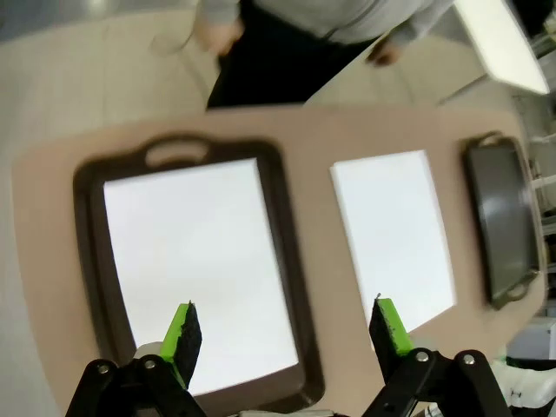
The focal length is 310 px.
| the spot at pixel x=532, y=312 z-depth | 68.2 cm |
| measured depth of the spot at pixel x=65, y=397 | 31.2 cm |
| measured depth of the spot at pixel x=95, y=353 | 34.2 cm |
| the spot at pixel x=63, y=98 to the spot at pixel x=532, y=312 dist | 204.8 cm |
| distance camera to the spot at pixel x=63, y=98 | 117.0 cm |
